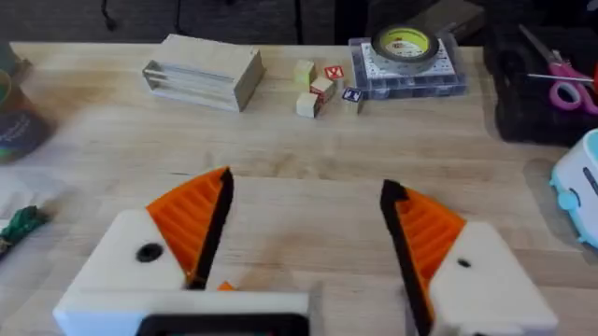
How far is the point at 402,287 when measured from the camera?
418mm

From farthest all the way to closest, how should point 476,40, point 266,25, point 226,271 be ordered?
point 266,25
point 476,40
point 226,271

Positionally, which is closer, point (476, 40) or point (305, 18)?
point (476, 40)

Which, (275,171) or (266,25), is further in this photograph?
(266,25)

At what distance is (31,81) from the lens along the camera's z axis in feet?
2.197

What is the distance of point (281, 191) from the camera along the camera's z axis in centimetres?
50.2

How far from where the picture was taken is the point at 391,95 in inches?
22.97

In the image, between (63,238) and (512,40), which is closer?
(63,238)

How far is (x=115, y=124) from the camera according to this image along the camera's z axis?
0.593 meters

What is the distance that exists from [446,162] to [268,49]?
40.4 cm

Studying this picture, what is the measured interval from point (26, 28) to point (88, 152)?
255.3 cm

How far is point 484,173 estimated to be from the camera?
1.646ft

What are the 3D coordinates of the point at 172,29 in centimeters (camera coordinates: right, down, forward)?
(-86.1, -88.2, 225.1)

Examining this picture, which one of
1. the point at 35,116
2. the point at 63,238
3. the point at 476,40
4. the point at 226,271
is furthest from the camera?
the point at 476,40

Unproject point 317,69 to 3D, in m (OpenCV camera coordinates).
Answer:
(0.027, -0.177, 0.645)

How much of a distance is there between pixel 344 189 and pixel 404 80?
0.219m

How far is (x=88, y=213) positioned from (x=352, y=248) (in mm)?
383

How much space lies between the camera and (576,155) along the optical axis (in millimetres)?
426

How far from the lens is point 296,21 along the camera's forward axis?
63.83 inches

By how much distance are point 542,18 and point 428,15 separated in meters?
0.724

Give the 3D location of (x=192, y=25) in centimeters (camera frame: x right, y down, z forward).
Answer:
(-72.9, -91.1, 226.1)

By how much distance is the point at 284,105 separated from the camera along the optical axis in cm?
59.7

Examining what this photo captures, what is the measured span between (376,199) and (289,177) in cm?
13.1
